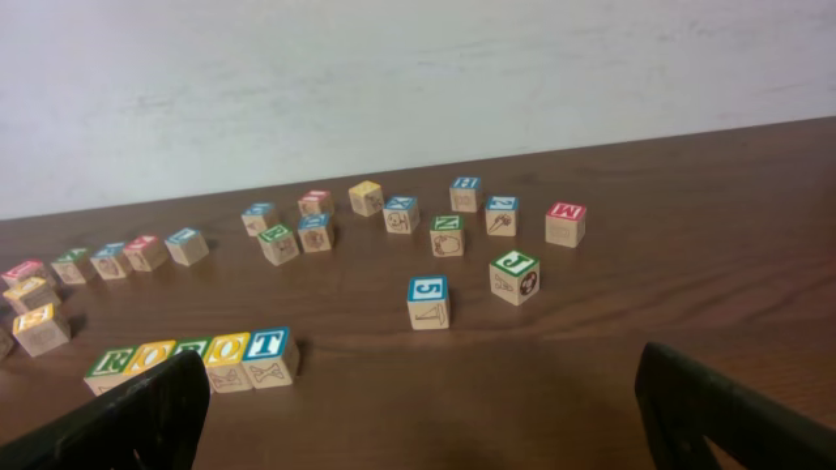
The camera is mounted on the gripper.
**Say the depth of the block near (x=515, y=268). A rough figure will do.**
Close to 34 cm.

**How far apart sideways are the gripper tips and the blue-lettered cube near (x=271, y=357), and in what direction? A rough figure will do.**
10 cm left.

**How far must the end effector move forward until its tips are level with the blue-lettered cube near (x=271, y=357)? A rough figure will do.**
It's 16 cm.

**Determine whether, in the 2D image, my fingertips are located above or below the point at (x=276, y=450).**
The fingertips appear above the point at (x=276, y=450) in the 2D image.

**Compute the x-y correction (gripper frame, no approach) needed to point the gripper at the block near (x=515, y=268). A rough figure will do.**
Move the gripper 8 cm right and 10 cm down.

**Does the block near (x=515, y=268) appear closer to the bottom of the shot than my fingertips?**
No.

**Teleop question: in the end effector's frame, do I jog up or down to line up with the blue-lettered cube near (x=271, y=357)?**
It's down in the gripper's frame.

